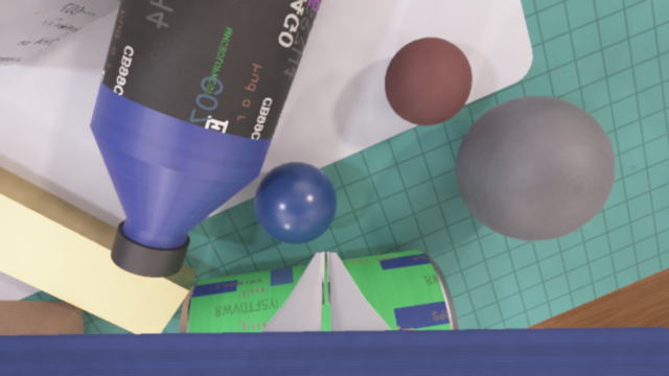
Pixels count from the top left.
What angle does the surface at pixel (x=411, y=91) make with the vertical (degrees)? 50
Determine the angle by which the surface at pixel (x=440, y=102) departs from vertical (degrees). 67
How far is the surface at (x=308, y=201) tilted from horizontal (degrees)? 25
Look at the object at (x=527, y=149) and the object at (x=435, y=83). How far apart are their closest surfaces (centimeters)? 1
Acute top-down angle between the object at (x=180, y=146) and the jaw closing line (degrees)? 68
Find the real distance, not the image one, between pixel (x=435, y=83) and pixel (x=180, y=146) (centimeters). 10
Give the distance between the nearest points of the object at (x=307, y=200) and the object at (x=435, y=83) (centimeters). 4
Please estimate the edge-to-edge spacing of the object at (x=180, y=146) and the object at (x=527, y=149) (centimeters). 8
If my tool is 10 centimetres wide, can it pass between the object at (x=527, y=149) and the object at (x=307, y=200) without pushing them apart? no
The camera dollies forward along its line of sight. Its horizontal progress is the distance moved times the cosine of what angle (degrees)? 72
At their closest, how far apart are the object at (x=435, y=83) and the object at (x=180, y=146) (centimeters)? 4
